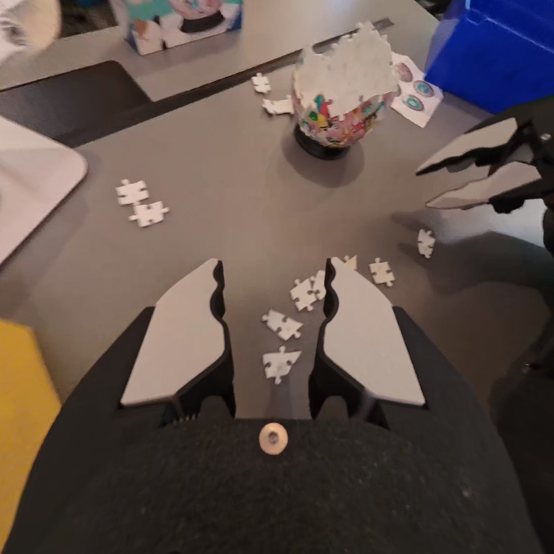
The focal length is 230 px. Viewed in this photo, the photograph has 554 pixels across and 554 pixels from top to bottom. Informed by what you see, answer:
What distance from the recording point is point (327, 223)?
0.32 meters

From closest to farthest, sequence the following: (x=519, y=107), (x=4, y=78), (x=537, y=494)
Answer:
(x=537, y=494) < (x=519, y=107) < (x=4, y=78)

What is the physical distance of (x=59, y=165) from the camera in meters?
0.27

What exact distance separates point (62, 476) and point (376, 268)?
315 millimetres

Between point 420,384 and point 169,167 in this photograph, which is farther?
point 169,167

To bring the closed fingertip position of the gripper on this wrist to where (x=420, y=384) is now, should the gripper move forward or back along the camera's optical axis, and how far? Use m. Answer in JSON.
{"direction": "back", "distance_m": 0.080}

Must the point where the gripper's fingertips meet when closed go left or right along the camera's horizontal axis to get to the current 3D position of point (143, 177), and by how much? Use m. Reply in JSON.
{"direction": "left", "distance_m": 0.163}

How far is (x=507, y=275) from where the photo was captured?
1.127 ft

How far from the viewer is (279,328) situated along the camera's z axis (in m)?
0.26

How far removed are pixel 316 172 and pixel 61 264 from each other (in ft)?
1.07

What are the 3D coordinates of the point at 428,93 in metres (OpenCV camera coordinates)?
(0.293, -0.355, 0.449)

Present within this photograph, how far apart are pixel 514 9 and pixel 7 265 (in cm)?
93.7

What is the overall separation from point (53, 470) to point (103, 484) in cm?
1.5

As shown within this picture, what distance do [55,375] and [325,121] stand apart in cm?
38.1

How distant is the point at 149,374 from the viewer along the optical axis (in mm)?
66

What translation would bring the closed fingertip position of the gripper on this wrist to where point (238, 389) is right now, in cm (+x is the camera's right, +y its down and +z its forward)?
(-3.7, 12.2, 9.0)

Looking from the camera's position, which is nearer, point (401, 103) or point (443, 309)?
point (443, 309)

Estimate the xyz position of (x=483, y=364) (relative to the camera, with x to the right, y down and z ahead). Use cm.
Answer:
(25.8, 11.0, 29.1)

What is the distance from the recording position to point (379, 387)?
0.06 metres

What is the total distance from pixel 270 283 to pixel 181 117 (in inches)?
10.55

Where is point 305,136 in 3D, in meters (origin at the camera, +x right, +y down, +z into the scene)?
(0.043, -0.210, 0.347)

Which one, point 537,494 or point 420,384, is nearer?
point 420,384

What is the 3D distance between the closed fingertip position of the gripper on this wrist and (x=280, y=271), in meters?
0.14

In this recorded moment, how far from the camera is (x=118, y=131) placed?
300mm

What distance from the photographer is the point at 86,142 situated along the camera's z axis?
0.940ft

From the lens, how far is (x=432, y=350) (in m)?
0.07

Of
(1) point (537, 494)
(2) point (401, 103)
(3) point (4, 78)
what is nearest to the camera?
(1) point (537, 494)
